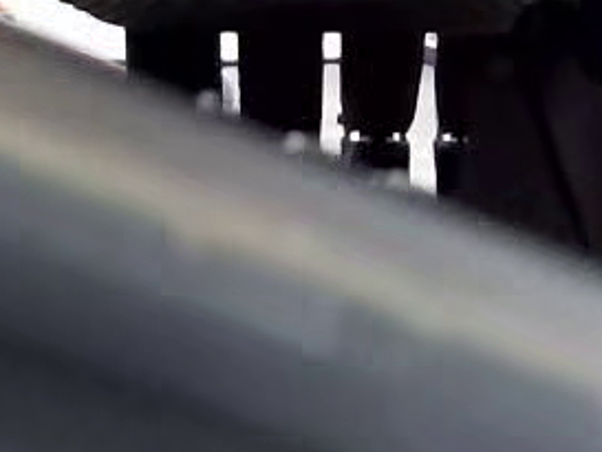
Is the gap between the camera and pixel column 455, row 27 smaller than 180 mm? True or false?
true
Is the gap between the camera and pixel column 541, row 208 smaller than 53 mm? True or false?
false
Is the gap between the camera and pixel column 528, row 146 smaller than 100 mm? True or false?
true
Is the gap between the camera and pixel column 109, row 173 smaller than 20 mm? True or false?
false
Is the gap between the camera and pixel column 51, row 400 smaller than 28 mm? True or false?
false
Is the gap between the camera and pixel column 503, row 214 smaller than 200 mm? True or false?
true
